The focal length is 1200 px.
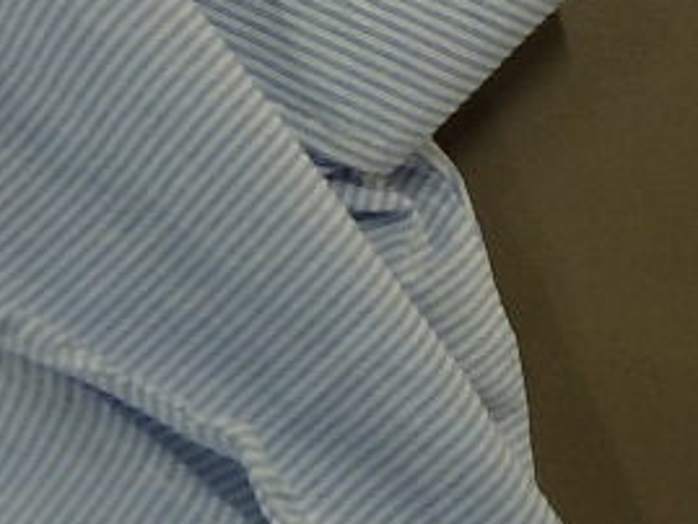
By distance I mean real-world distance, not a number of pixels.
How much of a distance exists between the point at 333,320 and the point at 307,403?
0.051 ft

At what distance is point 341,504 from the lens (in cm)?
21.2

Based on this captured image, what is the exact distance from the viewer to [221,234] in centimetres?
20.5

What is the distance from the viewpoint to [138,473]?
215 mm

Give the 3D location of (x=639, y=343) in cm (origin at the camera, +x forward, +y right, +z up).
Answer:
(21.3, 5.2, -1.5)

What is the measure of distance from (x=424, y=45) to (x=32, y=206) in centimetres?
7.4

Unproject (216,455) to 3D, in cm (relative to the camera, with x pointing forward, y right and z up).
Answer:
(21.4, -2.3, -3.3)

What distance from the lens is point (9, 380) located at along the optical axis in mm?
216

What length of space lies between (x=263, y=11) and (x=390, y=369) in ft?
0.219

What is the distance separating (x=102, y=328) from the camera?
0.213 metres

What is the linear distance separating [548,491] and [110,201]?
0.304 ft

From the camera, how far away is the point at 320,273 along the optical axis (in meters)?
0.203

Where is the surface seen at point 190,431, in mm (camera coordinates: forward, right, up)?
(213, -27, -29)

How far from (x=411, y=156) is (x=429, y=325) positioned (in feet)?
0.099

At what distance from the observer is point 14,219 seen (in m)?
0.215

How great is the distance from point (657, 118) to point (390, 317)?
60 millimetres

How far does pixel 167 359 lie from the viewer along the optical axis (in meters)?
0.212

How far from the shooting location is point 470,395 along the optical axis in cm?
20.4
